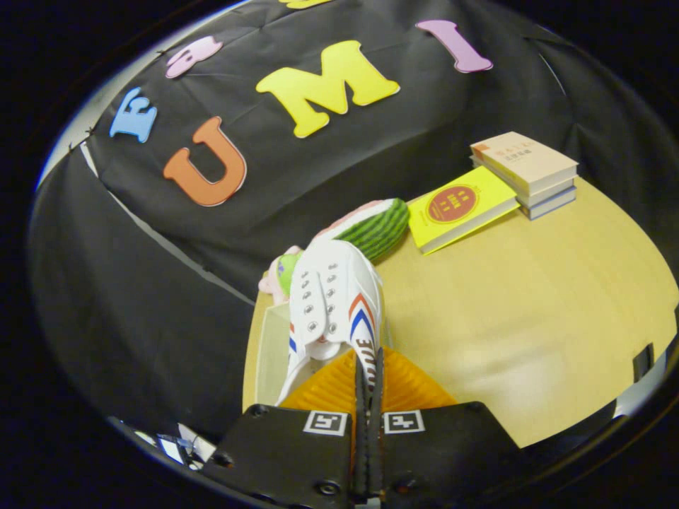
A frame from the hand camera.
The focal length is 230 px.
**Question:** Less than 900 millimetres from the camera: is that where the toy watermelon slice seen at x=373, y=227 is?
**Answer:** Yes

**Question:** Can you tell how far the yellow book seen at x=457, y=208 is from the camera? Measure in mm. No need to be exact. Say it as you would aloud.
**Answer:** Four hundred sixty-six millimetres

**Question:** Distance from camera to the wooden table seen at x=532, y=318: does it exceed 200 millimetres?
**Answer:** Yes

**Question:** Which is closer: the spot at pixel x=508, y=158, the spot at pixel x=254, y=147?
**Answer:** The spot at pixel x=508, y=158

**Question:** Say the depth of the spot at pixel x=343, y=211. Measure in mm. No need to be exact. Say it as you would aloud.
**Answer:** Seven hundred eighty-four millimetres

